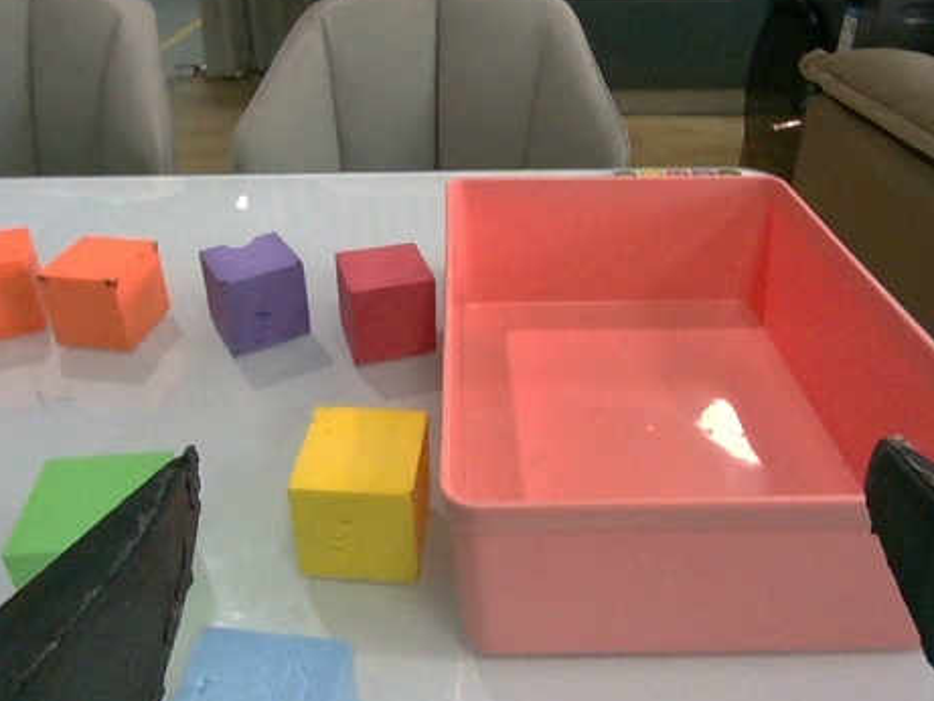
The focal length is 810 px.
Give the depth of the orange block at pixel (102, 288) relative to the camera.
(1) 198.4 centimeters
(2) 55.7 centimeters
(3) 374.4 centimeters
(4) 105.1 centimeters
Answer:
2
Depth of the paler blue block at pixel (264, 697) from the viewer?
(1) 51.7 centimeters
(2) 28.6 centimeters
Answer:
2
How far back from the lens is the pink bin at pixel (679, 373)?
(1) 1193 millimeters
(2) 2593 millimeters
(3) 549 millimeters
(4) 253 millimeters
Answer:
3
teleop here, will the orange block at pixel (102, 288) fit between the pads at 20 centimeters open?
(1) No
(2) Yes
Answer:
2
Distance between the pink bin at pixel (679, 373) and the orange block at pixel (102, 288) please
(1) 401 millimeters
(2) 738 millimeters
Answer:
1
